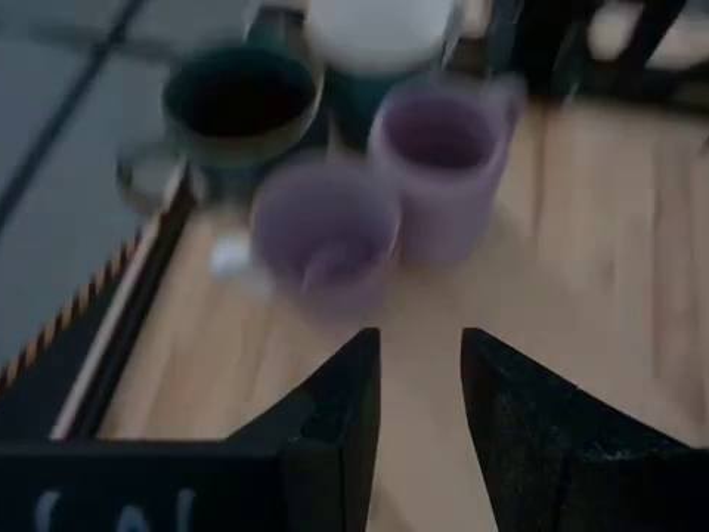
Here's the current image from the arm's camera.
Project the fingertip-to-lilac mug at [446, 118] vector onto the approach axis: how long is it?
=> 230 millimeters
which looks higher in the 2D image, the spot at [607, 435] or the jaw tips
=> The jaw tips
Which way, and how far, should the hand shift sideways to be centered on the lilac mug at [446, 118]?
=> Right by 29 millimeters
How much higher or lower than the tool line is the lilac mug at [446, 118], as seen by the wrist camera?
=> Up by 42 millimeters
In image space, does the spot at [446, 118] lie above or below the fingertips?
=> Above
